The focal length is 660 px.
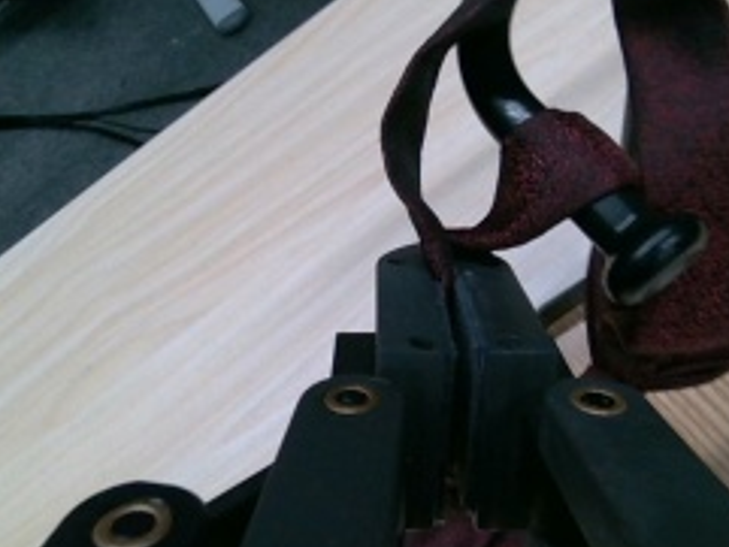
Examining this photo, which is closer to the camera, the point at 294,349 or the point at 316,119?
the point at 294,349

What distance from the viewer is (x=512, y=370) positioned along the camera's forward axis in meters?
0.083

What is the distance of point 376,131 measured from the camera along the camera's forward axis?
330 mm

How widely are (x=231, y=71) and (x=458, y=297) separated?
1.240 metres

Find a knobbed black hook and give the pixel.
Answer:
[642, 243]

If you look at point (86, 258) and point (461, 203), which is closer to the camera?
point (461, 203)

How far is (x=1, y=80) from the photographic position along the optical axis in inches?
57.26

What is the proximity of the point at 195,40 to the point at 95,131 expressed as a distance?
26.2cm

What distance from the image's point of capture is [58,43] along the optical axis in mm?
1441

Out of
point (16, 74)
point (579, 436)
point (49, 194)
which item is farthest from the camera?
point (16, 74)

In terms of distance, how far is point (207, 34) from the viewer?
131.0cm

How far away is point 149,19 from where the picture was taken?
1.377 m

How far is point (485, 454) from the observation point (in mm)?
84

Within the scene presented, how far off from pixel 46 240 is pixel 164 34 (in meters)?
1.098

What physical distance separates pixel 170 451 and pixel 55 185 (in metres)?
1.134

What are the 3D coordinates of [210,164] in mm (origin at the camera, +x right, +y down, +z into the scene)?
(-82, -58, 357)

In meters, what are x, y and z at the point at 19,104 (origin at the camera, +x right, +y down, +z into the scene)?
(-0.714, -0.350, 1.405)

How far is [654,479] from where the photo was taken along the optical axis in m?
0.061
